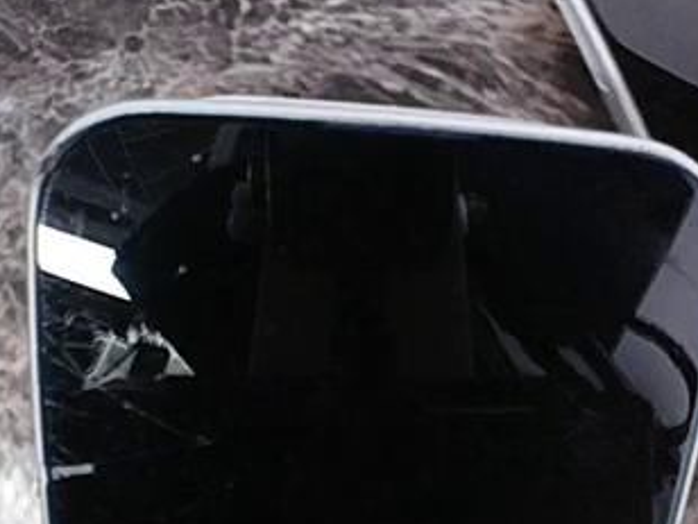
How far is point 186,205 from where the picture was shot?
77 mm

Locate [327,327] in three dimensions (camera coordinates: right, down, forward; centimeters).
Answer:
(-0.2, 0.7, 8.0)

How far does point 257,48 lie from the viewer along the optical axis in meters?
0.124

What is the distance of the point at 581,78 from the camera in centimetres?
12.3

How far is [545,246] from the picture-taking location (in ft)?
0.260

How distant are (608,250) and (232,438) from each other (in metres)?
0.045

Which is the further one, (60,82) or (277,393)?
(60,82)

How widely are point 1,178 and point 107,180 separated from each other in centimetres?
6.1

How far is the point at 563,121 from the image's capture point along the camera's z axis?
12.2 centimetres

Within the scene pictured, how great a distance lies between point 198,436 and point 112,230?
24 mm

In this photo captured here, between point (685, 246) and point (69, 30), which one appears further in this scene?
point (69, 30)

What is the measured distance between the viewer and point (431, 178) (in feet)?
0.254

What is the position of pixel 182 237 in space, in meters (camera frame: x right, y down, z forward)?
(-0.017, -0.003, 0.078)

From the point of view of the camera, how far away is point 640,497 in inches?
3.33

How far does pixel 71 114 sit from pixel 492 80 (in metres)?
0.071

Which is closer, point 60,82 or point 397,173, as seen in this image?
point 397,173

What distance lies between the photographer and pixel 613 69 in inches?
4.43

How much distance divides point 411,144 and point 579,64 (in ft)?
0.196

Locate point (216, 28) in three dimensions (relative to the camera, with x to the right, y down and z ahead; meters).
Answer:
(-0.022, -0.039, 0.125)

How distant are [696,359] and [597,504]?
0.020 meters

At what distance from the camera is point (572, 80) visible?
123 millimetres
